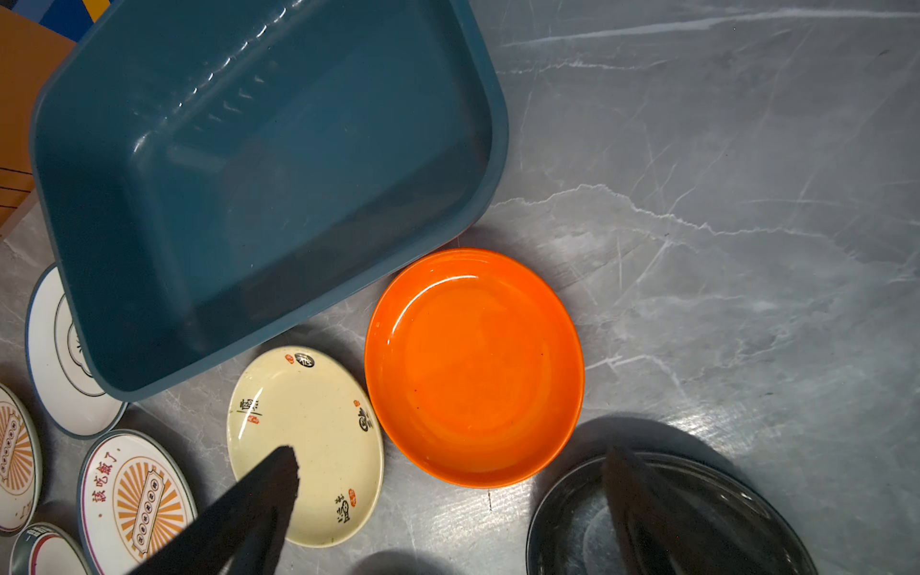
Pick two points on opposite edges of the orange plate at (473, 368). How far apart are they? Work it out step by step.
Real size ≈ 15.3 cm
Edges: (377, 417), (571, 320)
Size in pixels = √((571 − 377)² + (417 − 320)²) = 217 px
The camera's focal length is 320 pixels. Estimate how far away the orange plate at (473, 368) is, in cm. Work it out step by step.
Distance from the camera = focal length × real size ÷ size in pixels = 320 × 15.3 ÷ 217 = 22.6 cm
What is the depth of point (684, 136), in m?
0.192
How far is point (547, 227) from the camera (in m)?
0.217
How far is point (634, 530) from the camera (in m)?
0.081
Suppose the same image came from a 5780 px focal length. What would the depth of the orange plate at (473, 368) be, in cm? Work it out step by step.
Distance from the camera = focal length × real size ÷ size in pixels = 5780 × 15.3 ÷ 217 = 407.5 cm
